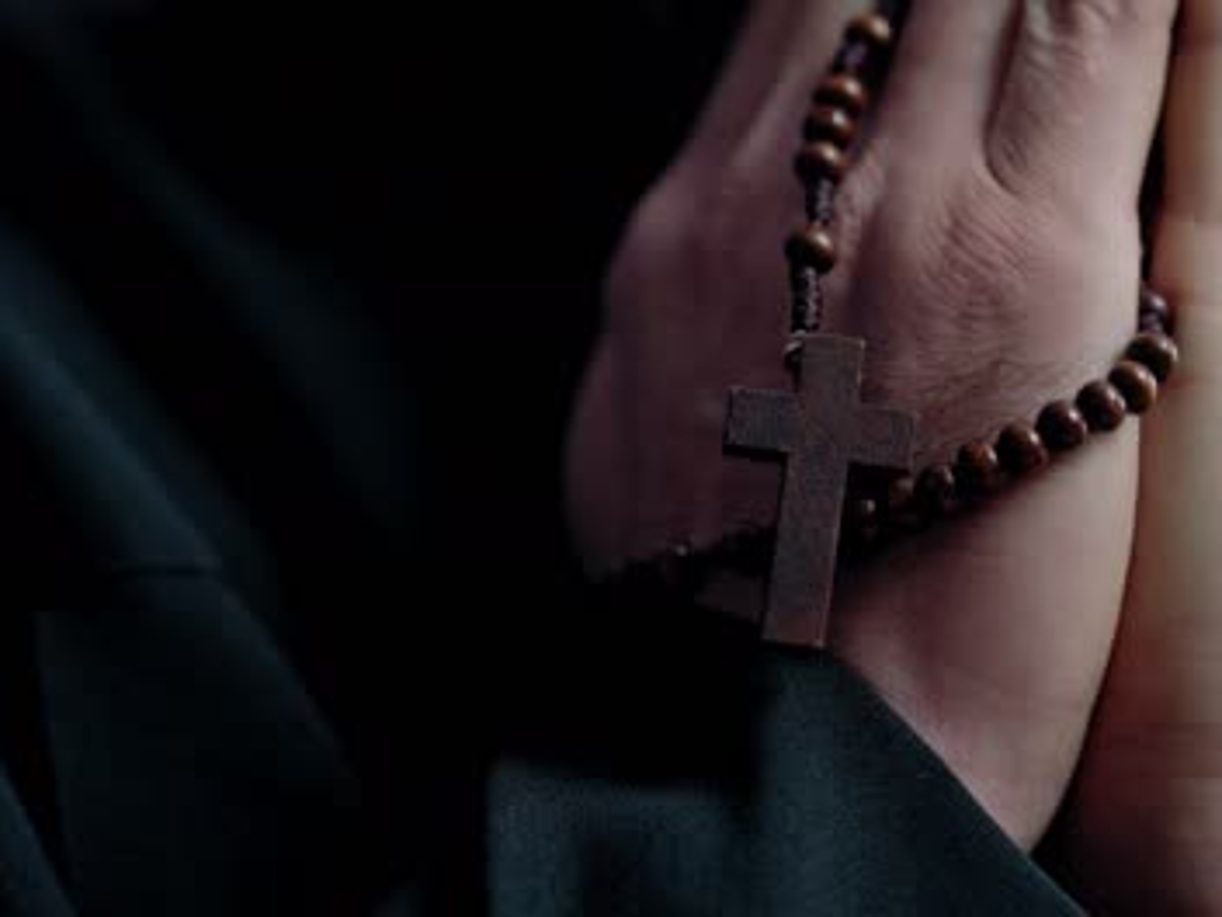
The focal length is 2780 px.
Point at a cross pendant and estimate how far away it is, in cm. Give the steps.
Pixel: (814, 474)
Endpoints: (793, 640), (831, 335)
Apparent size = sqrt((831 - 793)^2 + (640 - 335)^2) = 307 px
True size: about 4.4 cm
Depth = focal length * true size / apparent size = 2780 * 4.4 / 307 = 39.8 cm
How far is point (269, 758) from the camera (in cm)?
42.9
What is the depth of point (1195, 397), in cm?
40.7
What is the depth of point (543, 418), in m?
0.515
